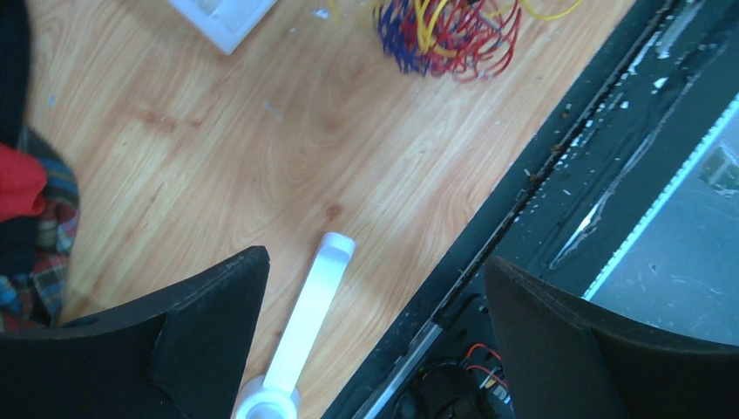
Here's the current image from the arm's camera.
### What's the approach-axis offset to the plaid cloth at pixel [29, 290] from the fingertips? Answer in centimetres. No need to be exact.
5 cm

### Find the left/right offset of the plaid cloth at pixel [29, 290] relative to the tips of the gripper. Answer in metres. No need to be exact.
0.27 m left

